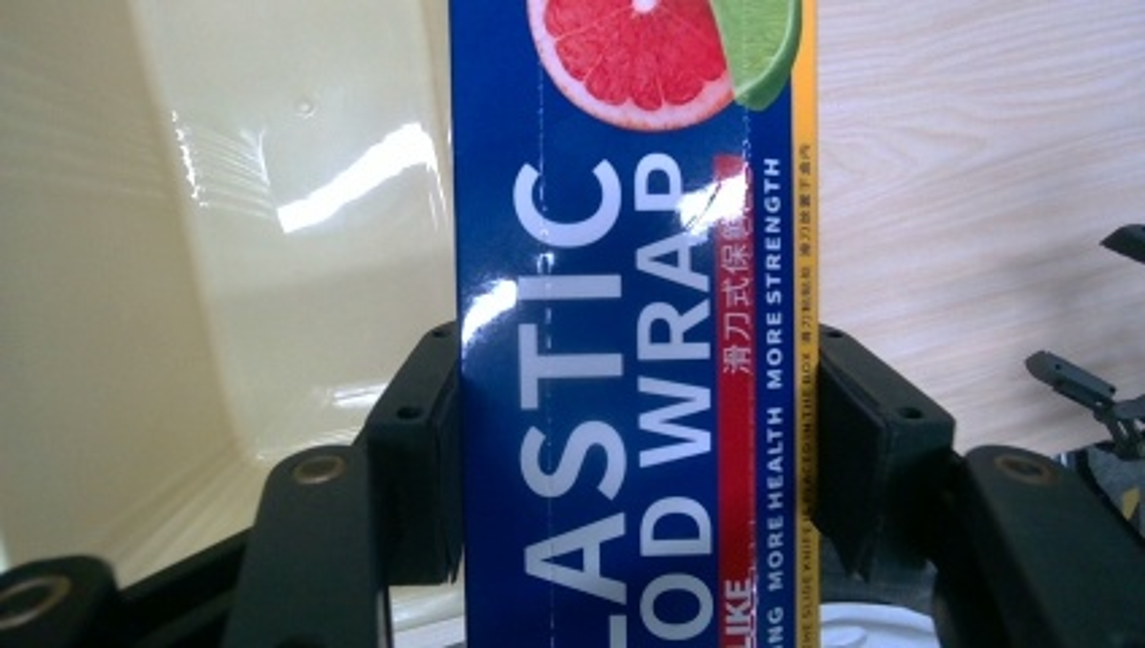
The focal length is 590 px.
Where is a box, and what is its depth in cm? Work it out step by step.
Location: (633, 103)
Edge pixels: (462, 324), (816, 321)
Apparent size = √((816 − 462)² + (324 − 321)²) = 354 px
Physical size ≈ 5.0 cm
Distance from the camera = focal length × physical size / apparent size = 590 × 5.0 / 354 = 8.3 cm
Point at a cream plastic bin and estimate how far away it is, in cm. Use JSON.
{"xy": [228, 228], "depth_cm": 30.1}
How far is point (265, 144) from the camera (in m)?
0.30
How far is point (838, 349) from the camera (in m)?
0.09
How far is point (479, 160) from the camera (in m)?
0.08
